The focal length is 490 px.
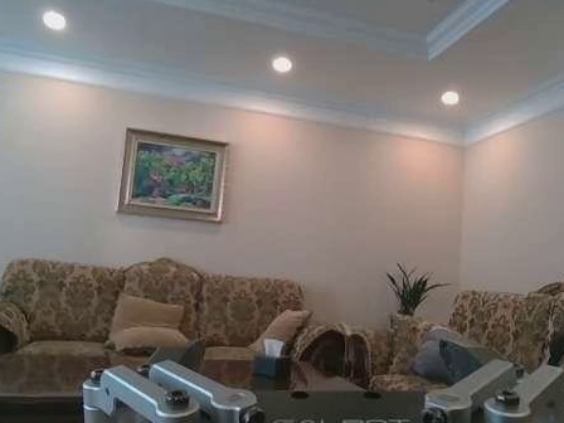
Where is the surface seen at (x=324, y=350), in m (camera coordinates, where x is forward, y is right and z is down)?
(3.051, 0.266, 0.875)

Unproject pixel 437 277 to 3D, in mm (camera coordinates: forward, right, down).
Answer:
(4370, 1403, 596)

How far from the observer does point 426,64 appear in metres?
3.53

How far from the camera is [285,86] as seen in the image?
4100mm

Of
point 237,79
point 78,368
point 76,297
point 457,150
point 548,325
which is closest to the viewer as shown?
point 78,368

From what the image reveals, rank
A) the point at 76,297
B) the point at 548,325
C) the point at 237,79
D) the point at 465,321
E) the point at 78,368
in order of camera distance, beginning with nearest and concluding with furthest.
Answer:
the point at 78,368 → the point at 548,325 → the point at 465,321 → the point at 76,297 → the point at 237,79

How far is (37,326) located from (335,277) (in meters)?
2.24

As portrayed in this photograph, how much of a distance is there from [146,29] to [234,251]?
1.72m

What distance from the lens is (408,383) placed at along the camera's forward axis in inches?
94.31

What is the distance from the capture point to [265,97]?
4.18 metres

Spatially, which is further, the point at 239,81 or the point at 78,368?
the point at 239,81

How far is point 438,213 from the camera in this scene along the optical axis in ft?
14.68

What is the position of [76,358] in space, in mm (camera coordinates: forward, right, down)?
(2299, -962, 687)

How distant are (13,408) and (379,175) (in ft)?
11.31

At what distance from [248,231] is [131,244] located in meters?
0.91

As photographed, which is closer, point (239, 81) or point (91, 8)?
point (91, 8)

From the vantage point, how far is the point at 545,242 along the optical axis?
11.551 ft

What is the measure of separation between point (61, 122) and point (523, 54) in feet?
10.87

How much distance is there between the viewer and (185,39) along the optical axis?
3.46 m

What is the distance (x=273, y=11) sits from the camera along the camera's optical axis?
3158 mm

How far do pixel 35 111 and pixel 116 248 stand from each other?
116.4 cm

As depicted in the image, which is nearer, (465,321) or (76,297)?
(465,321)

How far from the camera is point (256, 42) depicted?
342.1 cm
